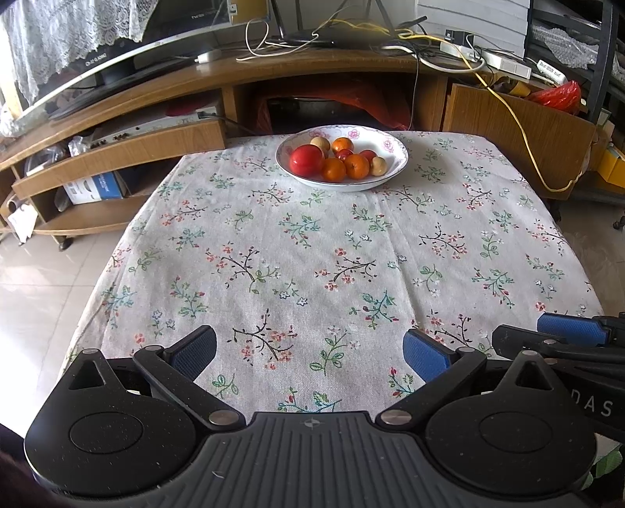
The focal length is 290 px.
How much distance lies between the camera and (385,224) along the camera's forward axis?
32.8cm

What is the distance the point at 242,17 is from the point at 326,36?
20.2cm

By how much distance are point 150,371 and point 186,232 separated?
0.283 m

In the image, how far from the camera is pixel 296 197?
368mm

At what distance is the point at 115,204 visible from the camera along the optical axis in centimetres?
64.5

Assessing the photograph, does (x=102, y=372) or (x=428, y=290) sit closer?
(x=102, y=372)

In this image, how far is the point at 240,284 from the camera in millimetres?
280

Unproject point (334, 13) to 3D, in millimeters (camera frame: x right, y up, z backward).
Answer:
(65, 694, -584)

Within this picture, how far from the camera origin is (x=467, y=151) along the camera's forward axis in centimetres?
42.7

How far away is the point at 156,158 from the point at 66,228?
1.399ft

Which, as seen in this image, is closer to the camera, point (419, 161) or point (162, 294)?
point (162, 294)

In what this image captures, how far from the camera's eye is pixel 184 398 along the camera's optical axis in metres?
0.066

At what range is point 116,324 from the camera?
24.1 centimetres

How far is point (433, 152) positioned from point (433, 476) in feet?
1.590

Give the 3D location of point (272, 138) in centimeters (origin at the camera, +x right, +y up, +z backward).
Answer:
(-7.0, 22.6, -49.2)

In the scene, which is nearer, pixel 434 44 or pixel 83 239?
pixel 434 44

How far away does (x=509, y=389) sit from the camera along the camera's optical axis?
61 mm

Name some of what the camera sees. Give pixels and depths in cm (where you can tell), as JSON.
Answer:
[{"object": "wooden TV cabinet", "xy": [156, 97], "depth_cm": 39.0}, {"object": "yellow cord", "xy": [523, 131]}, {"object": "big red fruit", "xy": [307, 160], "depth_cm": 33.5}, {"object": "white floral bowl", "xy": [395, 167]}, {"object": "floral cloth", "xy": [312, 254], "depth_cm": 30.4}]
